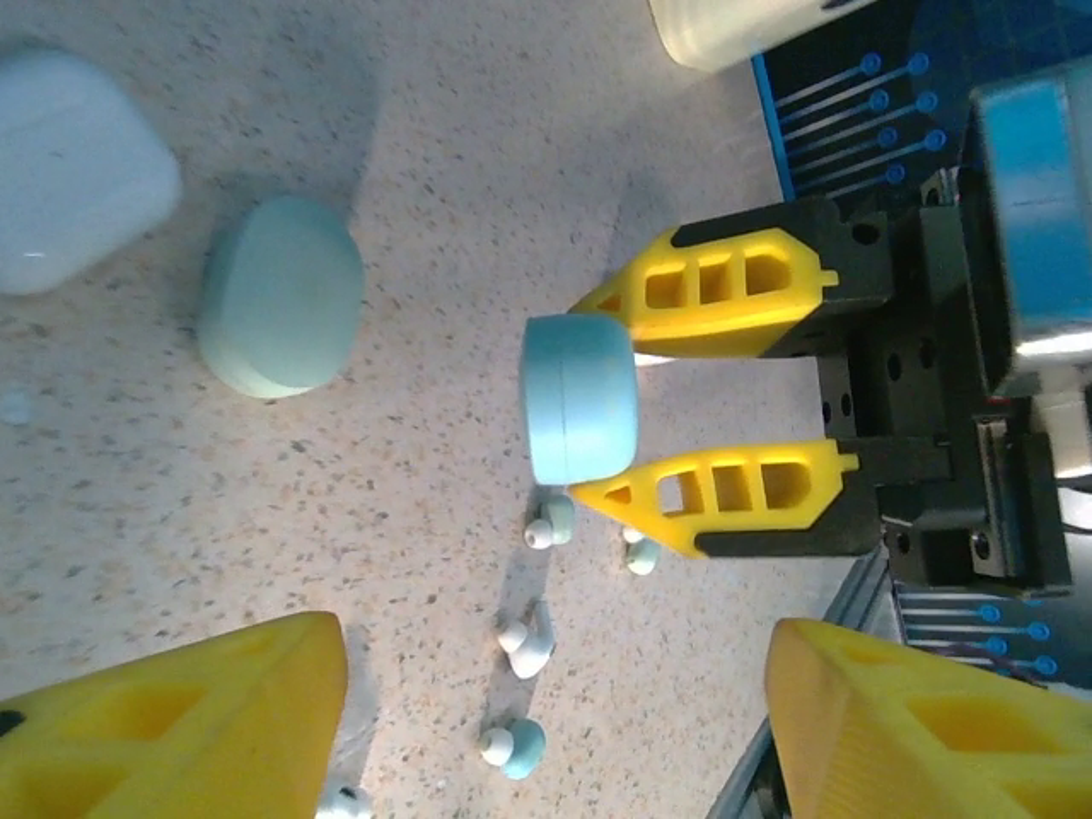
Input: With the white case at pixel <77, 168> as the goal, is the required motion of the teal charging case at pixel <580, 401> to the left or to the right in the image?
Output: Left
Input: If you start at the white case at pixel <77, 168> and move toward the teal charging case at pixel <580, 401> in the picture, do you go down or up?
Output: Down
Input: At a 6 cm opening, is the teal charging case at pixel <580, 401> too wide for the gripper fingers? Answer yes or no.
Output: No
